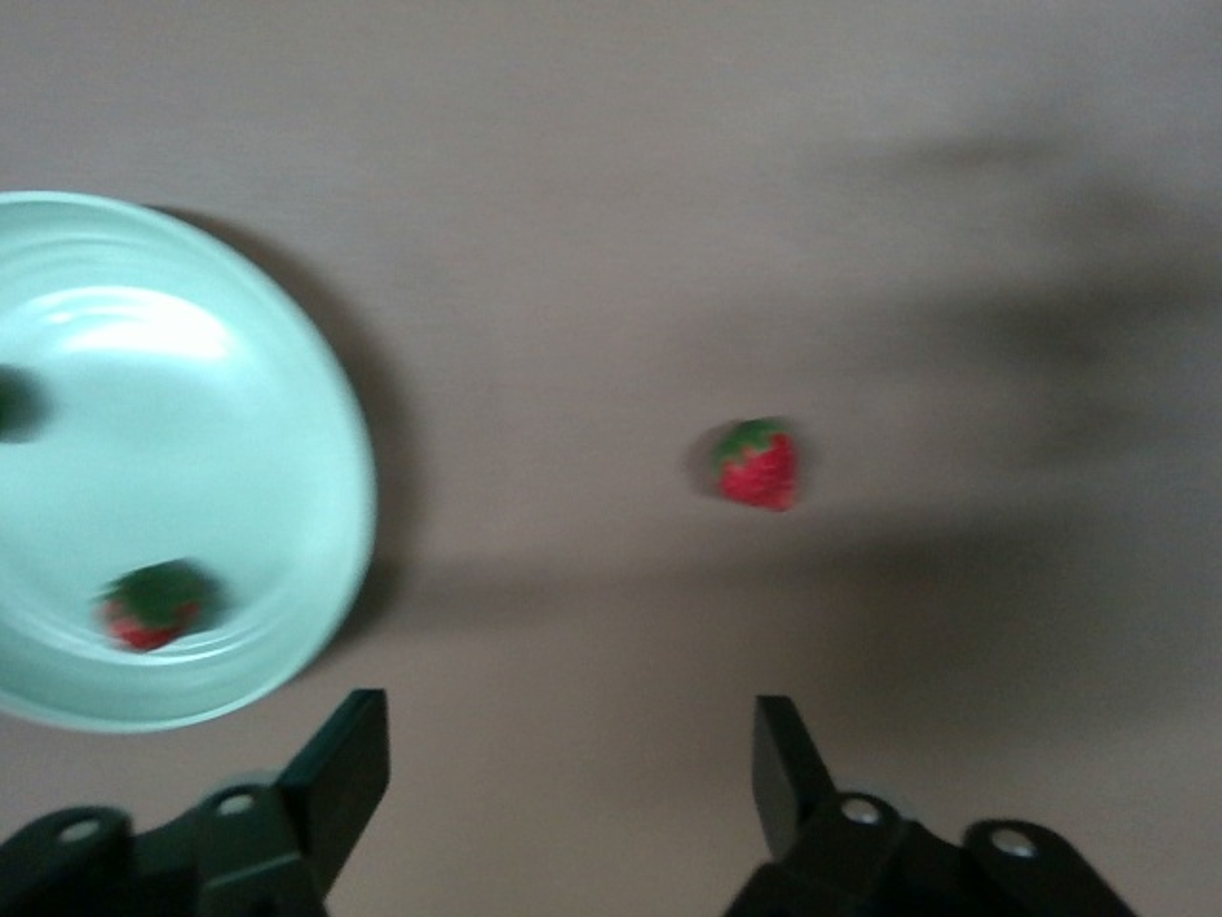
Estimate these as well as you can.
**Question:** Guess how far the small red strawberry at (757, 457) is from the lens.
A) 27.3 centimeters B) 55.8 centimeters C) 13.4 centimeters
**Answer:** A

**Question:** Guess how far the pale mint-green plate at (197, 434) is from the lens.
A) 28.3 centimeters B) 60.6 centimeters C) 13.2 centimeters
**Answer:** A

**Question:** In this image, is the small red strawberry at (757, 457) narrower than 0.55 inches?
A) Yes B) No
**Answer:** B

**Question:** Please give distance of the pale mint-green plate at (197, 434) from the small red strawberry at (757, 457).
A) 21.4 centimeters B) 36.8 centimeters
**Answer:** A

